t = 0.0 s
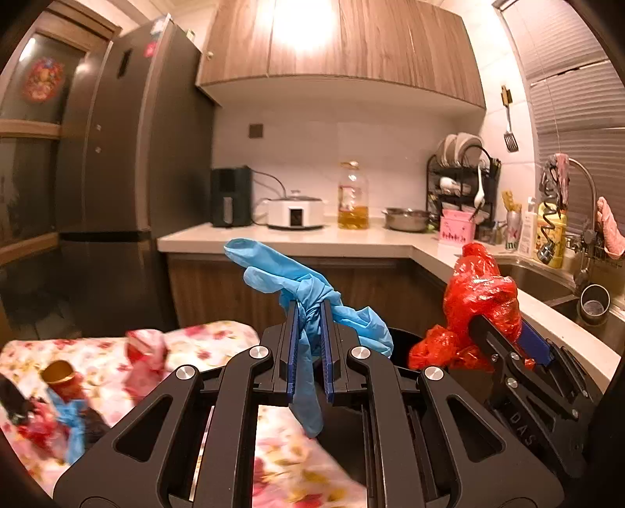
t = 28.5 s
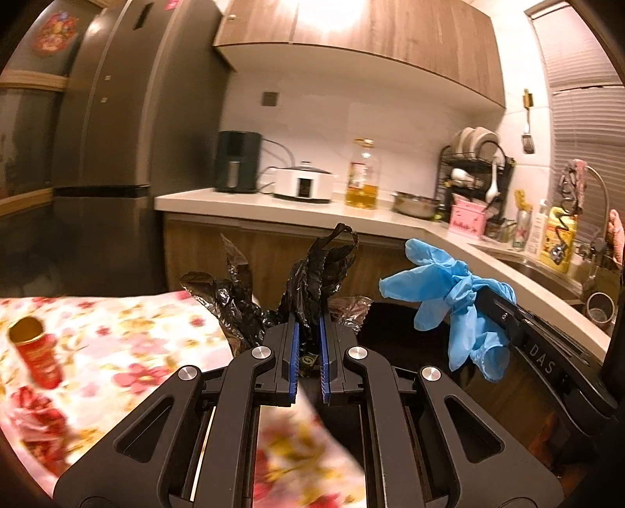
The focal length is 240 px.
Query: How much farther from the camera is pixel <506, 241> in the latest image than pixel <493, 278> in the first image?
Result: 71.3 centimetres
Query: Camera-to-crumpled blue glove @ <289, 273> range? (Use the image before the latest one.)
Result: 13.3 centimetres
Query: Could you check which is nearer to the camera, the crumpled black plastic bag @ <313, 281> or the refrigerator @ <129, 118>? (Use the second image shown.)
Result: The crumpled black plastic bag
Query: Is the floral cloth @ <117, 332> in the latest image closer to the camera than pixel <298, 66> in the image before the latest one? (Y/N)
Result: Y
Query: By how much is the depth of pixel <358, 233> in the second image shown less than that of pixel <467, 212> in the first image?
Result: 15.4 centimetres
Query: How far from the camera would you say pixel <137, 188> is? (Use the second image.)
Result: 62.6 centimetres
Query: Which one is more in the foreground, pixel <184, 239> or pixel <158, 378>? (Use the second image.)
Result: Pixel <158, 378>
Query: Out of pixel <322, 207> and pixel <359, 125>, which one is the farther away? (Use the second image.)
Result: Pixel <359, 125>
